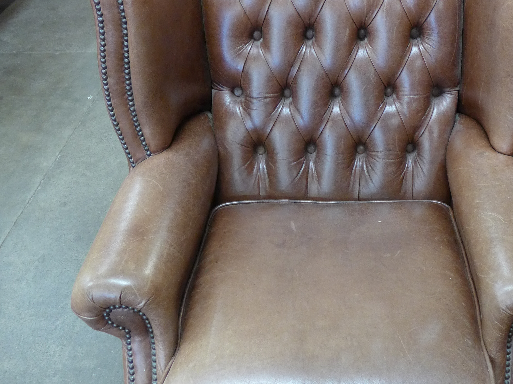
sensor-to-seat cushion distance - 4 feet.
